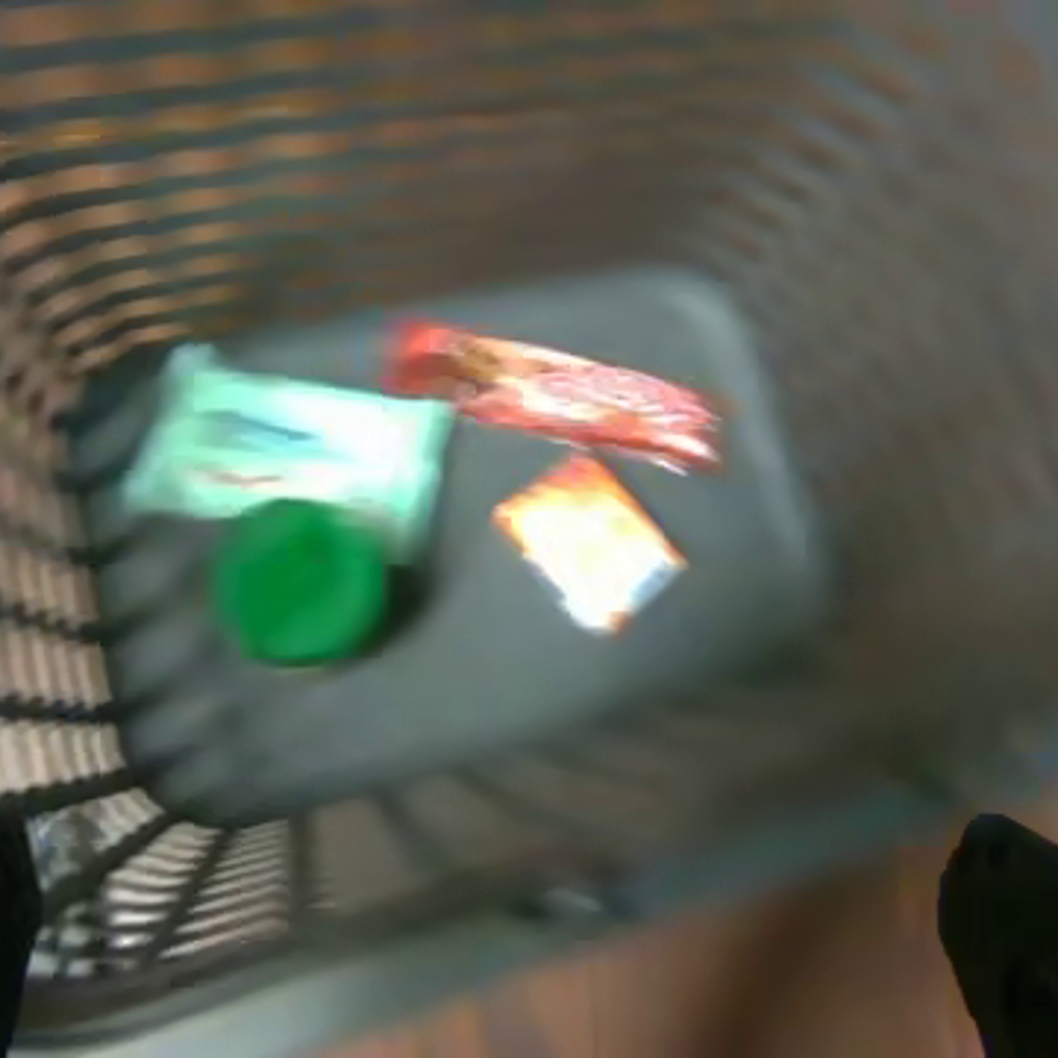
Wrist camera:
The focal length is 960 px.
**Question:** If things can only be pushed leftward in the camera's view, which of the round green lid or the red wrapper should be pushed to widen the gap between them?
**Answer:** The round green lid

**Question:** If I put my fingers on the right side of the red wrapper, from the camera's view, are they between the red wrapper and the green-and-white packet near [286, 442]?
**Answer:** No

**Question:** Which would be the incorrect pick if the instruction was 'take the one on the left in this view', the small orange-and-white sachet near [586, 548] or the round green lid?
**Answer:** The small orange-and-white sachet

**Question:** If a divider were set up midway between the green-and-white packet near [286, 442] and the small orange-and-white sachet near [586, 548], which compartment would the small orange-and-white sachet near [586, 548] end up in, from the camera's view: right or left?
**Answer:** Right

